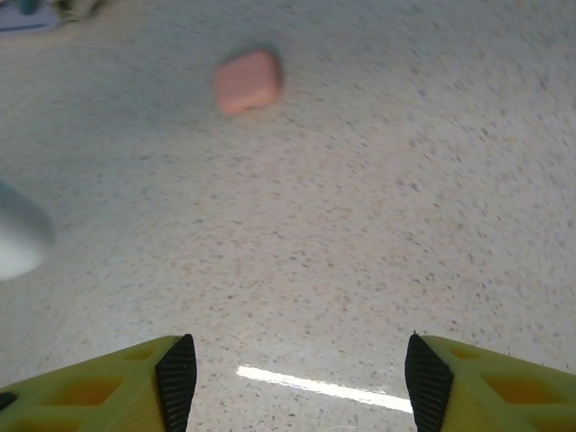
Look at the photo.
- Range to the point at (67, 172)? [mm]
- About 416 mm from the camera.
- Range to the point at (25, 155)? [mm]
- About 445 mm from the camera.
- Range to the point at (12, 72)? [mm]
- About 454 mm from the camera.
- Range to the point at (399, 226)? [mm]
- About 274 mm from the camera.
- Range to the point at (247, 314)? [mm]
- About 325 mm from the camera.
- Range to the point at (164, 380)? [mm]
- About 75 mm from the camera.
